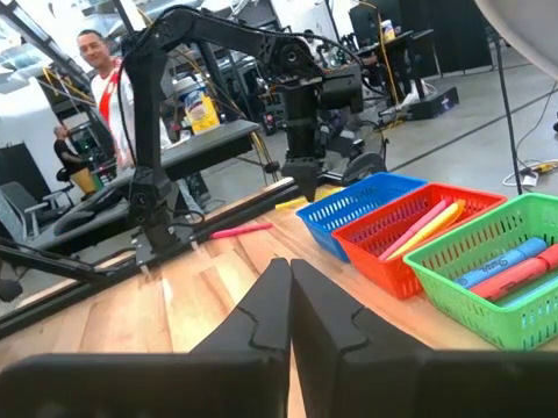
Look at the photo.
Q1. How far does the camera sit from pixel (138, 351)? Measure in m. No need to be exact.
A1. 0.47 m

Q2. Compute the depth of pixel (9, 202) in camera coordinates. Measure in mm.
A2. 4403 mm

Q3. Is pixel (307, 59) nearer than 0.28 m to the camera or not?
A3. no

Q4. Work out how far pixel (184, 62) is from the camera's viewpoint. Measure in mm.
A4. 1382 mm

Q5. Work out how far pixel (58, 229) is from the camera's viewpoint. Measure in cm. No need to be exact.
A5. 105 cm

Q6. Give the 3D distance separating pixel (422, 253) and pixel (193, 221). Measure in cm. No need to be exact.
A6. 59 cm

